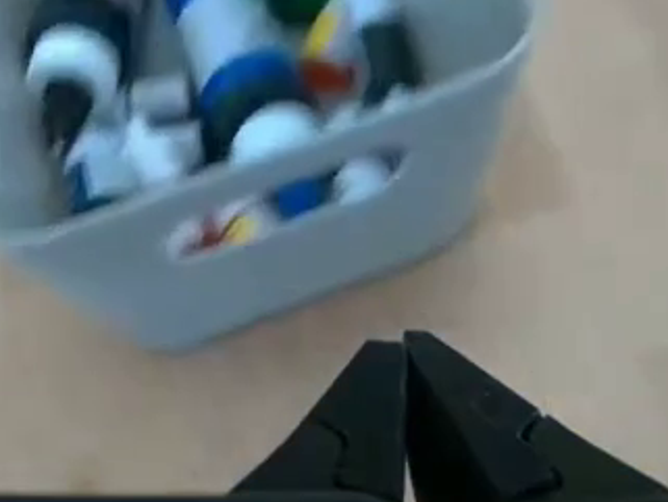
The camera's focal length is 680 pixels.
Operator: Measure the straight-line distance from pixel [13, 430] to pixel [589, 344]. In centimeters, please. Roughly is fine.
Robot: 17
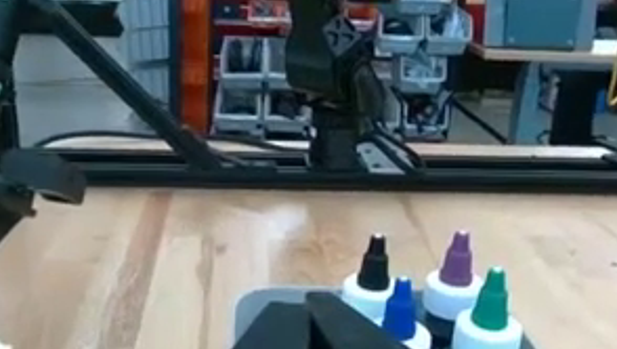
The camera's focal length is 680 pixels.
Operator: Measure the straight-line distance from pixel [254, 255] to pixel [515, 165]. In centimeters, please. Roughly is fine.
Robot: 37
